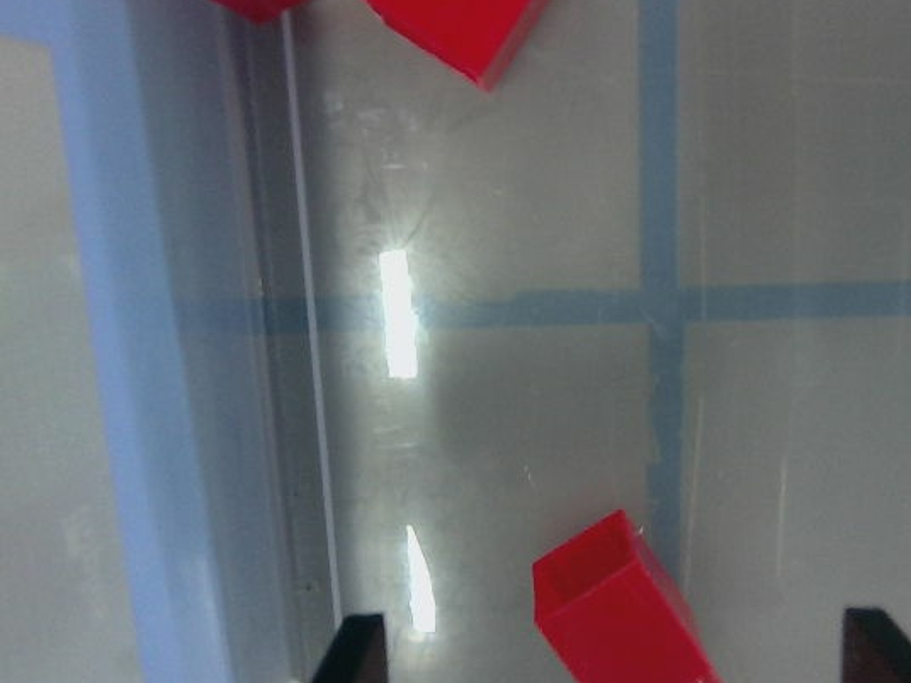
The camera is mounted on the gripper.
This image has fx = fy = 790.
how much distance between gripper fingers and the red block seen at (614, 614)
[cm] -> 4 centimeters
